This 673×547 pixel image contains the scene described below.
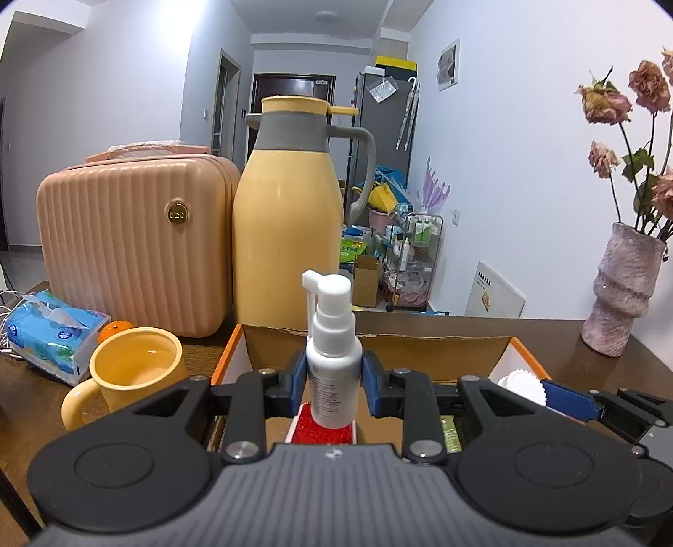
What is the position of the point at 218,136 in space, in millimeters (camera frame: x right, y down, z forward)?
(-1419, -1742, 3335)

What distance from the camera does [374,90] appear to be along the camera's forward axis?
8.129 ft

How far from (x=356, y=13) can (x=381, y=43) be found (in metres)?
0.496

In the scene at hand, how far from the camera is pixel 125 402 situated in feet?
0.676

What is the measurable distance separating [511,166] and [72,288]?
1490 millimetres

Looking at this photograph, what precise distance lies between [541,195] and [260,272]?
1088 mm

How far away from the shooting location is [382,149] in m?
2.706

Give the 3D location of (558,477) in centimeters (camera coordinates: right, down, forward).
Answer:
(4.4, 3.9, 4.1)

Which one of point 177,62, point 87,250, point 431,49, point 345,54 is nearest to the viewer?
point 87,250

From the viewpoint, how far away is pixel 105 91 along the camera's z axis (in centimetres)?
187.4

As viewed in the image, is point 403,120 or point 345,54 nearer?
point 403,120

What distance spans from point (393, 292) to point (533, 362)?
6.045 feet

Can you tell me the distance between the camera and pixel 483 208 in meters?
1.409

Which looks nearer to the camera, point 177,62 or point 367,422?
point 367,422

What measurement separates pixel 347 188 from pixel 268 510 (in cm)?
302.7

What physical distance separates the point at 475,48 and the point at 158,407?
80.92 inches

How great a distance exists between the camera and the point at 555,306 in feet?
2.845

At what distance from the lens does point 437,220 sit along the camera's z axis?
6.232 ft

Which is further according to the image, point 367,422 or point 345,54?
point 345,54

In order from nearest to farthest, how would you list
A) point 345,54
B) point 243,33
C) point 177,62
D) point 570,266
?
point 570,266
point 177,62
point 243,33
point 345,54

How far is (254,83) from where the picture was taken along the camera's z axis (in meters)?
3.857

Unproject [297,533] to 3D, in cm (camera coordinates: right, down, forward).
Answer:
(-0.6, 3.9, 3.7)

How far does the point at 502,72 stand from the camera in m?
1.104
